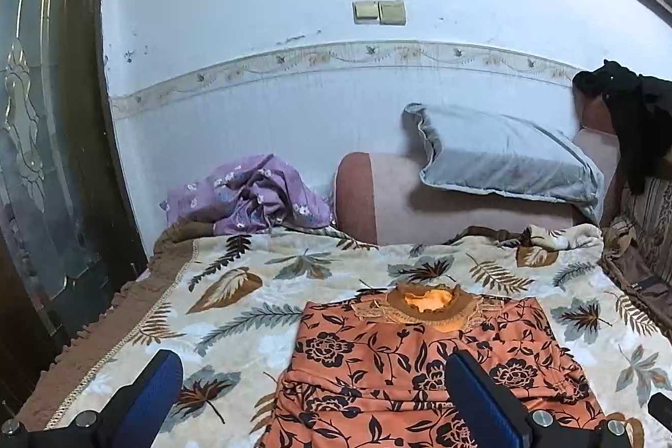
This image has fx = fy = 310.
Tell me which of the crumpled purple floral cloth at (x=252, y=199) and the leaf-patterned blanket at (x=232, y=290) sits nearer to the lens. The leaf-patterned blanket.
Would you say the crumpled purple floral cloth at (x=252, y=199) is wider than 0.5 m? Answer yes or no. No
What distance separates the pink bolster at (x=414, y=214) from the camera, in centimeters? Its depth is about 75.5 cm.
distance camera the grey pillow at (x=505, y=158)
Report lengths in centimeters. Around 62.0 cm.
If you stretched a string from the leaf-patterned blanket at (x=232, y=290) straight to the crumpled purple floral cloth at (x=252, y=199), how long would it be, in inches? The distance is about 10.5 in.
